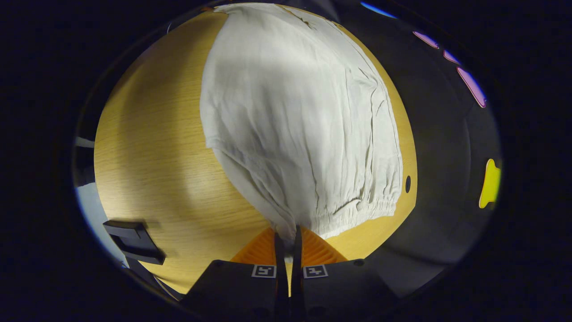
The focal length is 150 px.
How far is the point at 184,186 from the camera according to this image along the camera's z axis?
0.103 metres

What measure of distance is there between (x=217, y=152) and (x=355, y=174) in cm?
18.4

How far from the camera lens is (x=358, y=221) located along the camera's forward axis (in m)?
0.195

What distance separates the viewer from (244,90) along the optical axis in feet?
0.410

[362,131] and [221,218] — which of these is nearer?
[221,218]

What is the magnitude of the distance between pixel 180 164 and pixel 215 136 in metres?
0.044

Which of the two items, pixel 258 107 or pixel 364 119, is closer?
pixel 258 107

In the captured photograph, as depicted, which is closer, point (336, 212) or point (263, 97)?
point (263, 97)

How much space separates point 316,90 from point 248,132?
11.3 centimetres

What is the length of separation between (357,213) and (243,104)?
0.753 ft

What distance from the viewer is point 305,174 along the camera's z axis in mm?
153

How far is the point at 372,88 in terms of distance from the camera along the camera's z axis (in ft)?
0.750

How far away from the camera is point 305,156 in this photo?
0.502ft

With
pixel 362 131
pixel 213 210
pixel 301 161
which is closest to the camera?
pixel 213 210

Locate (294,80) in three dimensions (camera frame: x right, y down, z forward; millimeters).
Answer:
(10, -114, 152)

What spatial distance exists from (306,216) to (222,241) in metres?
0.098

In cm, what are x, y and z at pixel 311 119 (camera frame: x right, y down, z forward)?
(2.9, -5.5, 15.8)

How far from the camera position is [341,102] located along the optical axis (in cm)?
18.7

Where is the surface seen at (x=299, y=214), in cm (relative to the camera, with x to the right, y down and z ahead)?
(1.5, 6.6, 14.8)

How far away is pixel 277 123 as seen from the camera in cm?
13.8

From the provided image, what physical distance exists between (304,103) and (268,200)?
127 mm

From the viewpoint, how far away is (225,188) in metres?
0.120

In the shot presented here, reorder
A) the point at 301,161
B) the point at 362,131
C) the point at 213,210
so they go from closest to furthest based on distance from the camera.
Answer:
the point at 213,210
the point at 301,161
the point at 362,131
